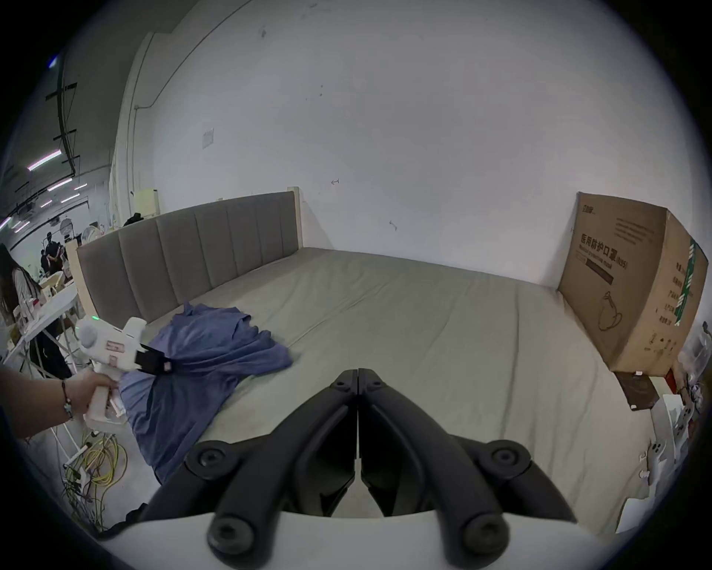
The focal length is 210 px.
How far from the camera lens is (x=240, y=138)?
1.19 m

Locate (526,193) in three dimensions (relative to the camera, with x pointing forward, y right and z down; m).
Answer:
(0.682, 0.762, -0.410)

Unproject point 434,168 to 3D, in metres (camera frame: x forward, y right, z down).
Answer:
(0.831, 0.359, -0.538)

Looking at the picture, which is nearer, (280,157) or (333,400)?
(333,400)

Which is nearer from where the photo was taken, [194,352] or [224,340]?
[194,352]

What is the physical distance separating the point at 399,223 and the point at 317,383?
0.86 meters

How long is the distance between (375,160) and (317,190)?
381 millimetres

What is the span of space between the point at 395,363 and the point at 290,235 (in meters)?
1.00

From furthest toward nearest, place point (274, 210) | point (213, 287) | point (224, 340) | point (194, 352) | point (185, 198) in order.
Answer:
point (185, 198), point (274, 210), point (213, 287), point (224, 340), point (194, 352)

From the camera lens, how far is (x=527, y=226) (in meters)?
0.74

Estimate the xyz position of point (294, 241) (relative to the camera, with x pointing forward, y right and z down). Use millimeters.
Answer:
(1222, -374, -266)

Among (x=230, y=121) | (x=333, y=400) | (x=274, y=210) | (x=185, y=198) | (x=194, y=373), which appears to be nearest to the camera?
(x=333, y=400)

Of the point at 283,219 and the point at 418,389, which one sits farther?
the point at 283,219

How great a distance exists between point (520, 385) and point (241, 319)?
731 millimetres

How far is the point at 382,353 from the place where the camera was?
1.511 ft

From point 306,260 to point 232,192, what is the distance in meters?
1.06

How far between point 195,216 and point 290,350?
2.148ft

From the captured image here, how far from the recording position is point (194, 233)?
65.0cm

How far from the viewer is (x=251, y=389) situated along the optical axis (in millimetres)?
356

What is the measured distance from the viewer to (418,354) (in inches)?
17.73

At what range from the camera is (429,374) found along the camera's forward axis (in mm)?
394

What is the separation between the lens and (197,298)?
2.275 feet

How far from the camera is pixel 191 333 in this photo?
0.47 meters
